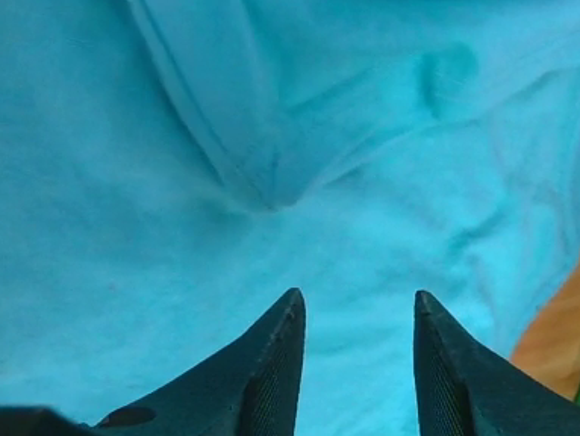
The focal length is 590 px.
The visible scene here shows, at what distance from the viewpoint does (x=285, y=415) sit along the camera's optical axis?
0.374ft

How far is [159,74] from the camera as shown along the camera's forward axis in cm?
14.0

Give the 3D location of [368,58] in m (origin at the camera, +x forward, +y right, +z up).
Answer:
(0.163, 0.022, 0.044)

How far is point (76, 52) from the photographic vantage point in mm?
131

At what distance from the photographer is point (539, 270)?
0.878 feet

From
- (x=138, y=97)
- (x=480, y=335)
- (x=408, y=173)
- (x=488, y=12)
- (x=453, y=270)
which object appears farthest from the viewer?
(x=480, y=335)

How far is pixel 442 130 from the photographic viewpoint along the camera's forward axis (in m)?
0.200

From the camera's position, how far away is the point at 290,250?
185 mm

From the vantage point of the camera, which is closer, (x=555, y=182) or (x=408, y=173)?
(x=408, y=173)

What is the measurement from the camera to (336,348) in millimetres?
215

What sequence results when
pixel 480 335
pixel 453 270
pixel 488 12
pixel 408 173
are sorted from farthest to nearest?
pixel 480 335
pixel 453 270
pixel 408 173
pixel 488 12

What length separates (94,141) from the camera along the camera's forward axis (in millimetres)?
141

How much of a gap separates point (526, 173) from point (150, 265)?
159 mm

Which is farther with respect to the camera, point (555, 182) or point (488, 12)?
point (555, 182)

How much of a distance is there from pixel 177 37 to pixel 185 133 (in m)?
0.025

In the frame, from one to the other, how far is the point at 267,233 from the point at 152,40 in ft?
0.218

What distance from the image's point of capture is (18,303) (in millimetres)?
146

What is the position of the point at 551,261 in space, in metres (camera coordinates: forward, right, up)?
(0.270, 0.125, -0.021)

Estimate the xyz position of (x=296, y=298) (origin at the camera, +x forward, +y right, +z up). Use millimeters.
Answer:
(143, 2, -20)

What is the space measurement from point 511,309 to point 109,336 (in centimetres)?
18.4

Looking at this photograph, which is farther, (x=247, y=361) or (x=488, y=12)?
(x=488, y=12)

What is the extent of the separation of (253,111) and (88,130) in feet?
0.133

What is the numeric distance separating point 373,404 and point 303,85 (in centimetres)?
14.2
